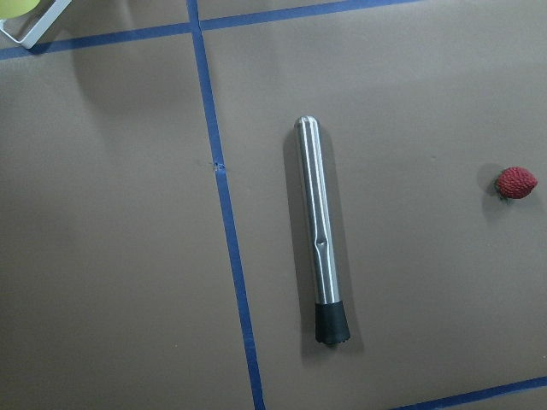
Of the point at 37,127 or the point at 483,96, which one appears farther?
the point at 483,96

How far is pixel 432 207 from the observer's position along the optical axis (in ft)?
1.27

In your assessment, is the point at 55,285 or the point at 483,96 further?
the point at 483,96

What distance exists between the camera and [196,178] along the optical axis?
0.37m

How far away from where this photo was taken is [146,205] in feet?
1.21

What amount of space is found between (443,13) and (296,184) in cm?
22.3

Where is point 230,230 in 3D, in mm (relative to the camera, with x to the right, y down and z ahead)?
(-41, 22, 374)

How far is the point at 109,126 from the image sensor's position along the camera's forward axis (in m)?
0.37

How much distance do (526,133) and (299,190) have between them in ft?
0.77

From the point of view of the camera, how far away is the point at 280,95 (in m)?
0.38

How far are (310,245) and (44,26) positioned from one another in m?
0.31

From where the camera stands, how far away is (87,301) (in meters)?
0.36

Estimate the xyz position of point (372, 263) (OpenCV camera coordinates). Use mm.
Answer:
(95, 54, 384)

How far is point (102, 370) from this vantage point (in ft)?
1.20

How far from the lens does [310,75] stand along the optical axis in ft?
1.25

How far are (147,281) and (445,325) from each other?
290mm

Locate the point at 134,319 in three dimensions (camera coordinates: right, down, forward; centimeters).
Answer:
(-12.9, 10.3, 36.7)

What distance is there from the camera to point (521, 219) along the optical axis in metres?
0.39

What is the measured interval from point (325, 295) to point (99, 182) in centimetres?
23.1

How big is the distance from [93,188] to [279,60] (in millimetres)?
211

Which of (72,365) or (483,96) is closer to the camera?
(72,365)
